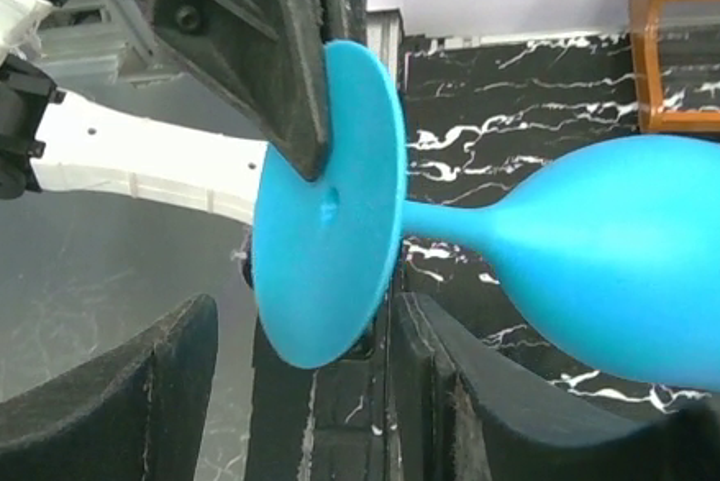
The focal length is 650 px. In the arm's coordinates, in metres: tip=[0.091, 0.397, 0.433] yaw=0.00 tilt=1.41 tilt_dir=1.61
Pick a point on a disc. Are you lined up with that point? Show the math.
Disc: pixel (325, 245)
Going straight down, the gripper lands at: (304, 303)
Gap right in the image: about 0.006 m
Gap up in the image: about 0.011 m
Image right, in the arm's axes = (cos(yaw), sin(yaw)) = (cos(0.00), sin(0.00)) = (1.000, 0.000)
Image up, in the arm's axes = (-sin(yaw), cos(yaw)) = (0.000, 1.000)
Move = gap right * image right + gap up * image up = 0.006 * (1.000, 0.000) + 0.011 * (0.000, 1.000) = (0.006, 0.011) m
Target = tip + move = (0.091, 0.397) + (0.006, 0.011) = (0.097, 0.408) m
Distance to move = sqrt(0.006^2 + 0.011^2) = 0.013 m
Lined up (within 0.02 m)? 0.013 < 0.02, so yes
